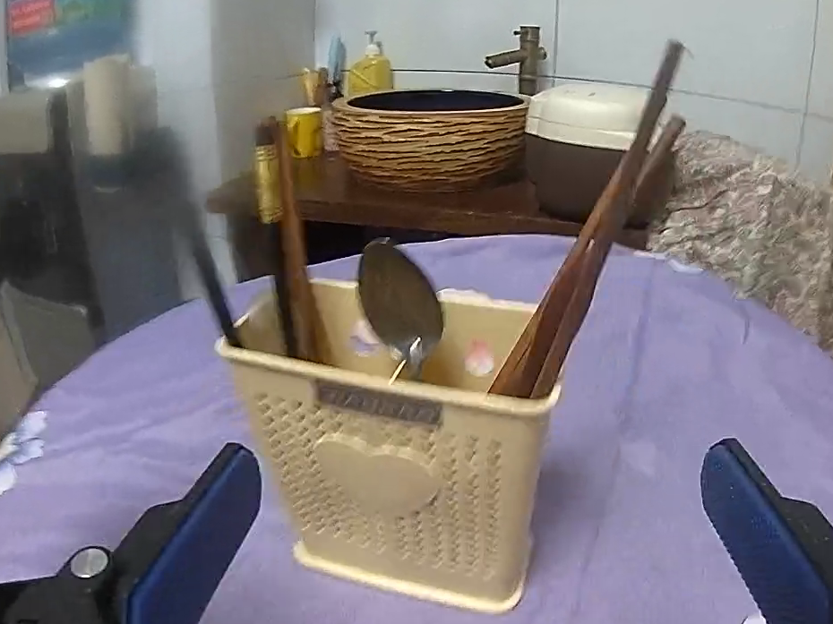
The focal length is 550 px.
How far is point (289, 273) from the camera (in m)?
0.24
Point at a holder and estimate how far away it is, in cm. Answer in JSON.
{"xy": [404, 474], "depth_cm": 21.8}
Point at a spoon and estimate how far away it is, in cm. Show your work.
Position in the image: (401, 312)
Opposite edges: (362, 253), (433, 348)
Span in the image = √((433 - 362)² + (348 - 253)²) = 119 px
Physical span ≈ 5.0 cm
Distance from the camera = focal length · physical span / span in the image = 550 · 5.0 / 119 = 23.1 cm
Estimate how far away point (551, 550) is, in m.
0.30
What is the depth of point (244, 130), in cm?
103.6
